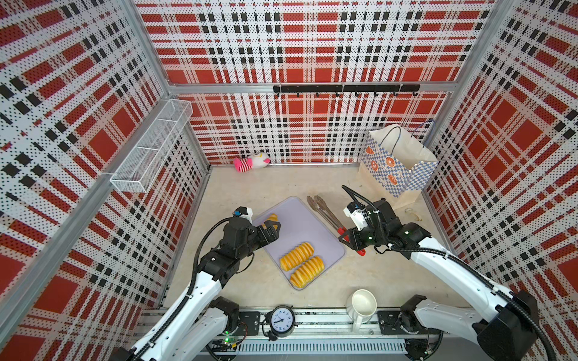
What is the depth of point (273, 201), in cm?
106.5
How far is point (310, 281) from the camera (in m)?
0.820
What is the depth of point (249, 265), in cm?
66.8
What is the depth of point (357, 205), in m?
0.696
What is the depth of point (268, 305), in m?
0.789
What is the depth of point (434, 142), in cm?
110.3
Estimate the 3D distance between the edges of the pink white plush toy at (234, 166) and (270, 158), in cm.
18.7
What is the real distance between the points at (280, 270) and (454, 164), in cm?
86.4
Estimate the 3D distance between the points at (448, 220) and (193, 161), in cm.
128.1
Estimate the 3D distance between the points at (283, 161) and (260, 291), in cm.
70.7
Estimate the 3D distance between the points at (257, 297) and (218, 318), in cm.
21.5
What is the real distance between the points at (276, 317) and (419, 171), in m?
0.778
